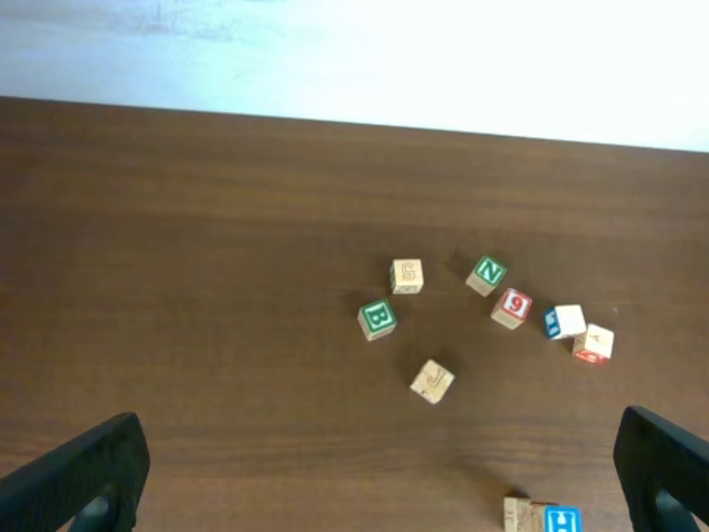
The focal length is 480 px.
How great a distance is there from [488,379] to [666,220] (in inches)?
13.85

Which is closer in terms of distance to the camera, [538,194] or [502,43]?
[502,43]

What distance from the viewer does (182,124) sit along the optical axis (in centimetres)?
62.2

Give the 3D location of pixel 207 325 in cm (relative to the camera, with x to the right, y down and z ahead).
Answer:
(-15.4, 6.3, 51.6)

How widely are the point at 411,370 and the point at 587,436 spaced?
201 mm

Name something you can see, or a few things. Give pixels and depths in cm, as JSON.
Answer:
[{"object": "blocks", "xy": [430, 380], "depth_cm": 47.8}]

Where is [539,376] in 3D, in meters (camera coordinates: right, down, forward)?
(0.206, 0.122, 0.519)

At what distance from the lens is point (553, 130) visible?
65.0 centimetres

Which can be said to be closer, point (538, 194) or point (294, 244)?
point (294, 244)

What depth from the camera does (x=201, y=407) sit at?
1.578 ft

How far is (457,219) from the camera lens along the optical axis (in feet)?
1.955

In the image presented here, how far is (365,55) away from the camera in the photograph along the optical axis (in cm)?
54.7

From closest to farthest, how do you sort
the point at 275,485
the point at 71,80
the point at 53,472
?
the point at 53,472 < the point at 275,485 < the point at 71,80

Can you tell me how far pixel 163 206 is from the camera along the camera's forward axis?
571 millimetres

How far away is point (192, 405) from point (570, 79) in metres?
0.562

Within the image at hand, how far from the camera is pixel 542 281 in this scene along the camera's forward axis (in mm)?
569

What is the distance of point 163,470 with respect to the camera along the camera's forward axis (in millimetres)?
454

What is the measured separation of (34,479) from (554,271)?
0.586m
